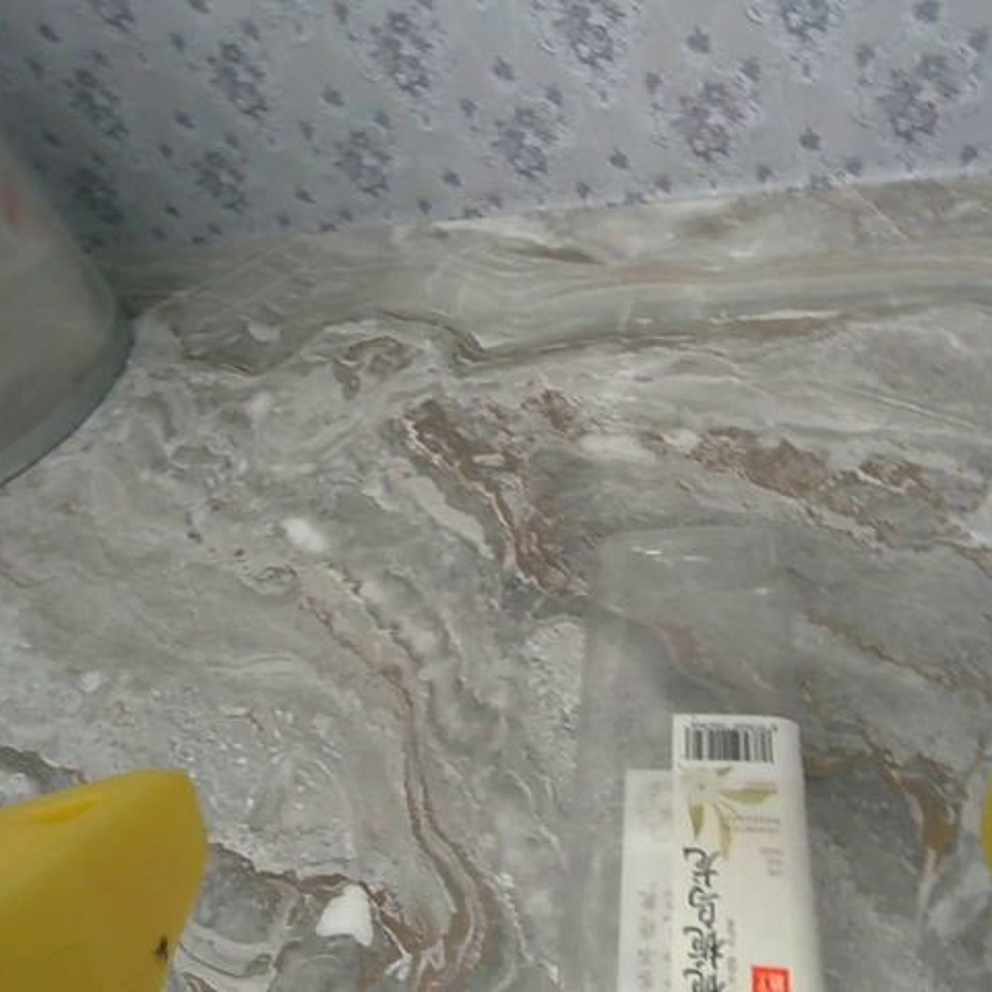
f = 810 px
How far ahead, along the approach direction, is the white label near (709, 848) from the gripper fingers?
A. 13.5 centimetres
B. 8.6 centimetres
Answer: B
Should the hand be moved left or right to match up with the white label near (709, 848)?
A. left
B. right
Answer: B
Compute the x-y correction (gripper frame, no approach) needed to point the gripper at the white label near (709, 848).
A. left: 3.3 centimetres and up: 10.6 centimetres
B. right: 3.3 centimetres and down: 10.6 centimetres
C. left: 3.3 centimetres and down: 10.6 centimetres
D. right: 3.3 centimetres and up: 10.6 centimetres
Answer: B
